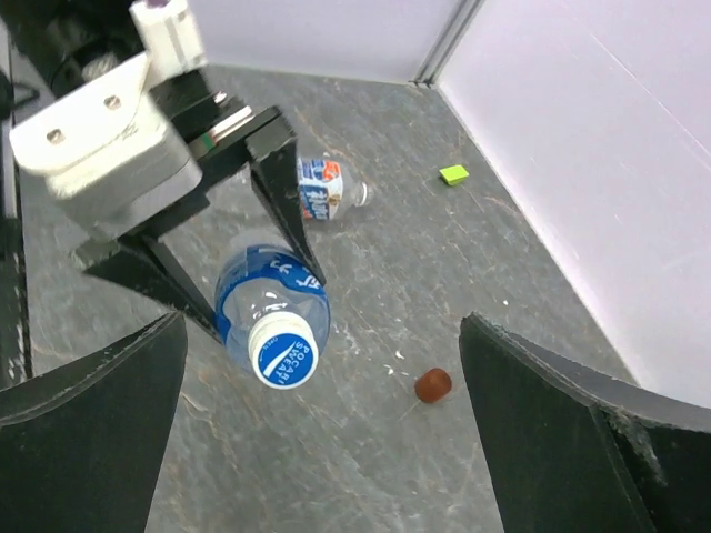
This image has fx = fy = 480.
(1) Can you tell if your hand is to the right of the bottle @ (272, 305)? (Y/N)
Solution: Y.
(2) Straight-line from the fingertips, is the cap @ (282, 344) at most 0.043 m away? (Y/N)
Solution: N.
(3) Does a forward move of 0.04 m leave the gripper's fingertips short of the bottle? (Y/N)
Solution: Y.
